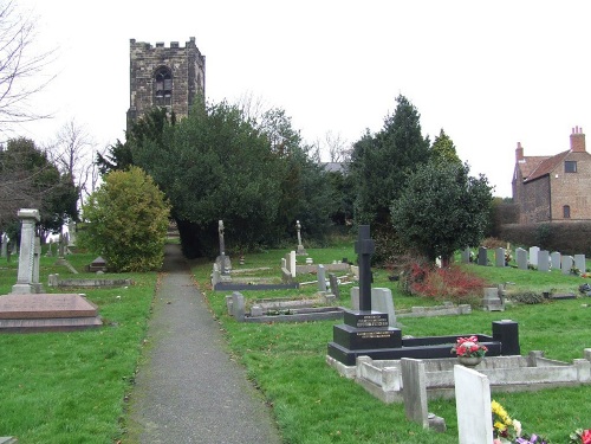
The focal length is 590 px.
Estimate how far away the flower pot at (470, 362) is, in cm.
838.3
